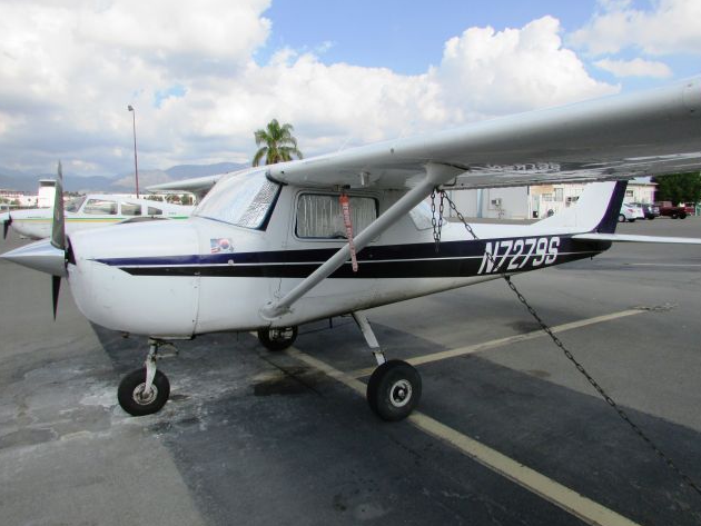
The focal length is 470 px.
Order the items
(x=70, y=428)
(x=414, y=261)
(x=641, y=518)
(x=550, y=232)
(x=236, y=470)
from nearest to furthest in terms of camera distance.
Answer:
(x=641, y=518)
(x=236, y=470)
(x=70, y=428)
(x=414, y=261)
(x=550, y=232)

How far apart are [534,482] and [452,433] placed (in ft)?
2.52

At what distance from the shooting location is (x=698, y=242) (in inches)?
237

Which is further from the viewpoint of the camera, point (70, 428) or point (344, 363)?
point (344, 363)

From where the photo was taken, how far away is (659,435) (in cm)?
354

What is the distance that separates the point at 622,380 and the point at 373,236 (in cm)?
315

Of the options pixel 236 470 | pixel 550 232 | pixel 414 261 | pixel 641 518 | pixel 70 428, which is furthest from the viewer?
pixel 550 232

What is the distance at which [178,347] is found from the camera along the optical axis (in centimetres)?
580

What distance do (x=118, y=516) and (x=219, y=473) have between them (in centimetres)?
62

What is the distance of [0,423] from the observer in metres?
3.85

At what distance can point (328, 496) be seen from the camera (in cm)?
283

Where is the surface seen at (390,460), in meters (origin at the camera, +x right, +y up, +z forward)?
(0.27, -1.35, 3.23)

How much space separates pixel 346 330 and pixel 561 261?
3073 mm

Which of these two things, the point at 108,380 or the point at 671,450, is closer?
the point at 671,450

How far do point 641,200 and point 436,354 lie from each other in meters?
68.4

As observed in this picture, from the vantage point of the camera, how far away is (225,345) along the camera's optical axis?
593 centimetres

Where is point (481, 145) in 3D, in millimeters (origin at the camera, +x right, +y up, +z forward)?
(686, 619, 2475)

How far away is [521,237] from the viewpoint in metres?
5.74

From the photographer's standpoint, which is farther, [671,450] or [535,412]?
[535,412]

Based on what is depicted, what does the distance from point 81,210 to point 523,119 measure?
49.1ft

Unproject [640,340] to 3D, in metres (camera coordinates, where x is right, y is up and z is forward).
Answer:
(3.72, -1.00, 6.05)

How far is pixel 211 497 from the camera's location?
9.29 ft

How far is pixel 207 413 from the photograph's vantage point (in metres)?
4.00
